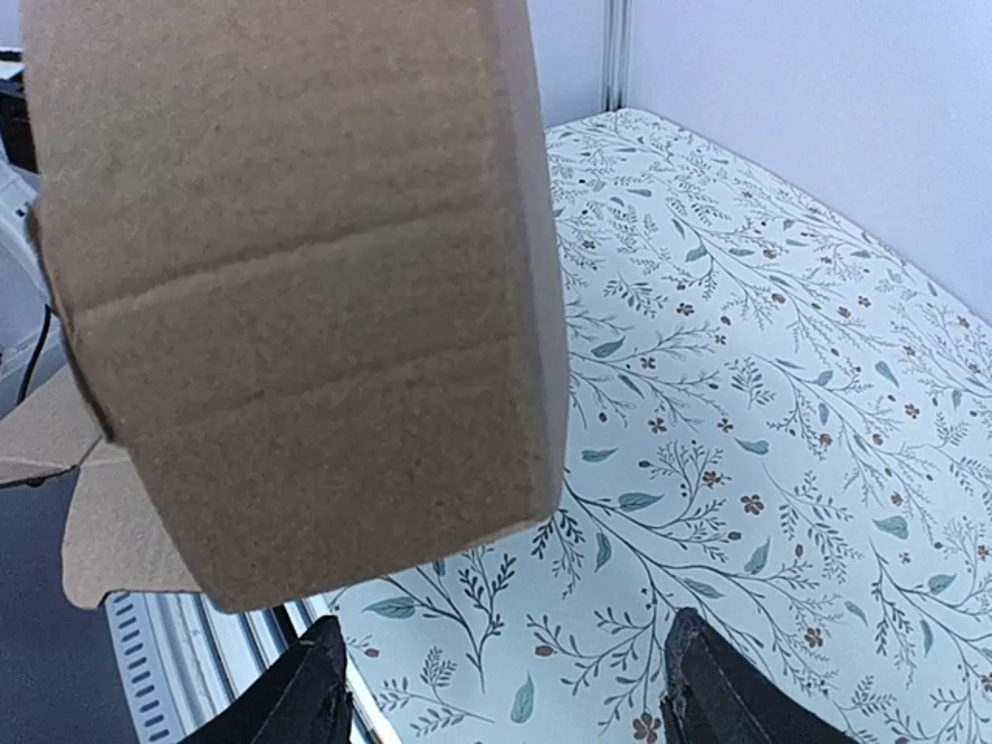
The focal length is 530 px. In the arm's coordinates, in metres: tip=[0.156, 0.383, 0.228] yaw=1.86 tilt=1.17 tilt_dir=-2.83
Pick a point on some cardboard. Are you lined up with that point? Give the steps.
Cardboard: at (301, 254)
Where the gripper would land, going straight down: (531, 719)
Error right in the picture ≈ -0.016 m
Error up in the picture ≈ 0.020 m
Picture right, in the arm's axes = (cos(yaw), sin(yaw)) = (cos(1.86), sin(1.86)) = (-0.285, 0.958)
Picture up, in the arm's axes = (-sin(yaw), cos(yaw)) = (-0.958, -0.285)
Move = error right × picture right + error up × picture up = -0.016 × (-0.285, 0.958) + 0.020 × (-0.958, -0.285) = (-0.015, -0.021) m
Target = tip + move = (0.156, 0.383) + (-0.015, -0.021) = (0.141, 0.362) m
Length of the move = √((-0.015)² + (-0.021)²) = 0.026 m
Lined up (within 0.02 m)? 0.026 ≥ 0.02, so no
